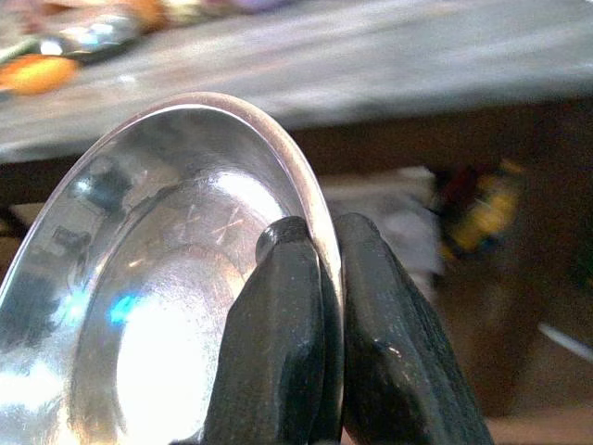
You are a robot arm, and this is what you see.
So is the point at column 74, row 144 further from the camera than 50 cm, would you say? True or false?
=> False
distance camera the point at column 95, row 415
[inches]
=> 5.9 in
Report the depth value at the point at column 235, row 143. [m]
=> 0.125 m
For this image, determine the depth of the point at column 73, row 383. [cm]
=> 16.1 cm
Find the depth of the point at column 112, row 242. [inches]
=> 7.1 in
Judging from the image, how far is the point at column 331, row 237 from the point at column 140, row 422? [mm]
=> 114 mm
